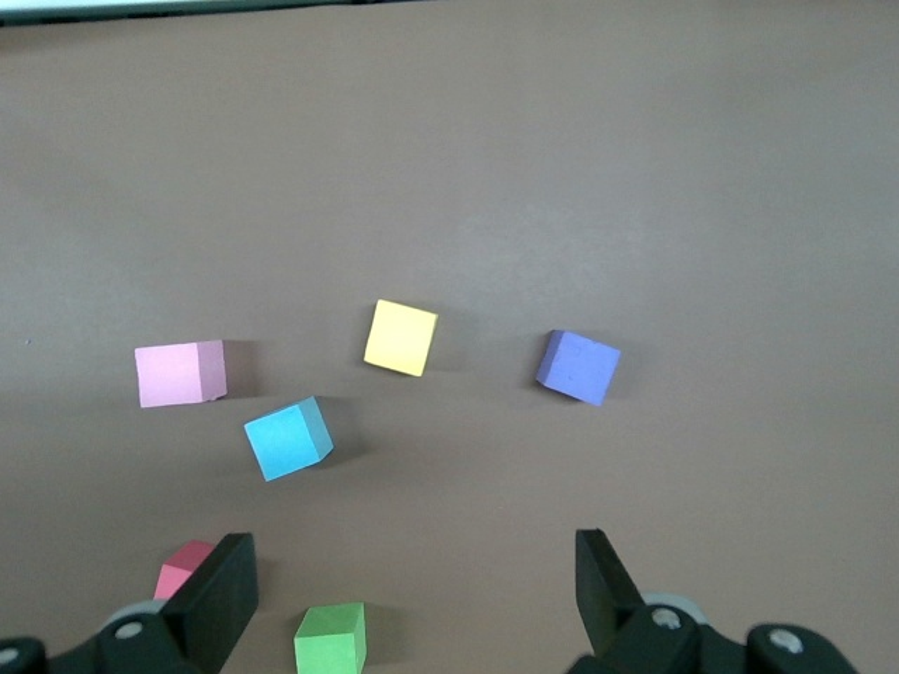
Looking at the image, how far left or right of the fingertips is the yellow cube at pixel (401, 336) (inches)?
Left by 1.4 inches
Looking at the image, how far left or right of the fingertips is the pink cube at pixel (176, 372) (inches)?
Left by 9.9 inches
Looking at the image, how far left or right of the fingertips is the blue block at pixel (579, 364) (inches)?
Right by 5.4 inches
